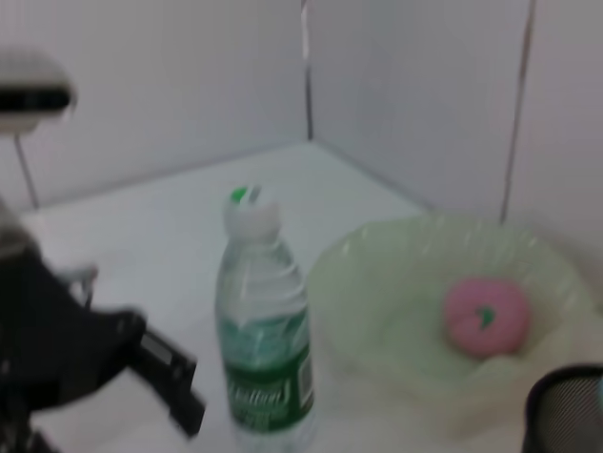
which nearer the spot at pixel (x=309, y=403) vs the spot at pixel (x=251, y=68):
spot at pixel (x=309, y=403)
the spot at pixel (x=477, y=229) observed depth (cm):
53
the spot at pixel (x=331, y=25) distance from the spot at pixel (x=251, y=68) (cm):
13
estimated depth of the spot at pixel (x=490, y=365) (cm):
39
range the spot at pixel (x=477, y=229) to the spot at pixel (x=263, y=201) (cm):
28
